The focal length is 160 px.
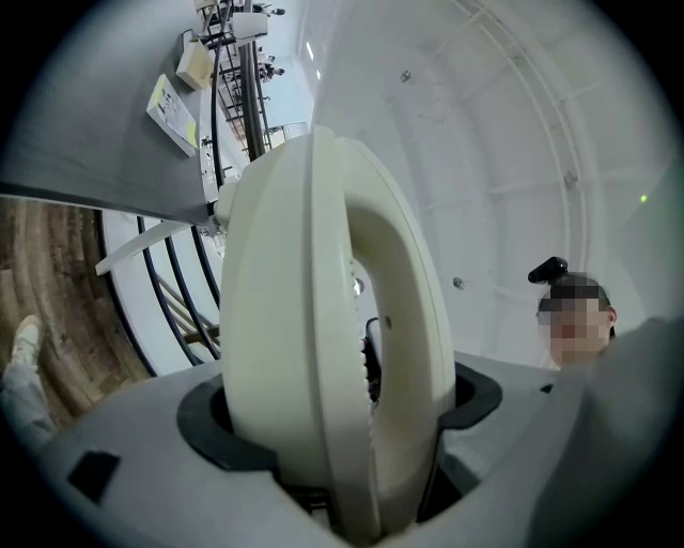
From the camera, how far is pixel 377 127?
10.943 feet

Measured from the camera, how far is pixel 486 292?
84.76 inches

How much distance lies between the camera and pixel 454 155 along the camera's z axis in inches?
79.85

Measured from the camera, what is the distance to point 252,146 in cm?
58.9

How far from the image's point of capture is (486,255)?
204.8cm

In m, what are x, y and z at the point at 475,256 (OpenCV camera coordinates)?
(2.230, -0.266, 2.272)

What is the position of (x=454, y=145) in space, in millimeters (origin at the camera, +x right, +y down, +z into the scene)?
(1847, -2098, 1929)

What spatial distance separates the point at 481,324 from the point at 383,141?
4657mm

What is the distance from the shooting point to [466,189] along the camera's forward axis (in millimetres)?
2090

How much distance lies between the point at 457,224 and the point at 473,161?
109.8cm

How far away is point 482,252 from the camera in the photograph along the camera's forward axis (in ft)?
6.957

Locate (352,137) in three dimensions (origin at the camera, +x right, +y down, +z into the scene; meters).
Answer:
(0.292, -4.180, 4.159)

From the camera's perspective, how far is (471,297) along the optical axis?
7.923ft

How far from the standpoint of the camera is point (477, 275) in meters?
2.289
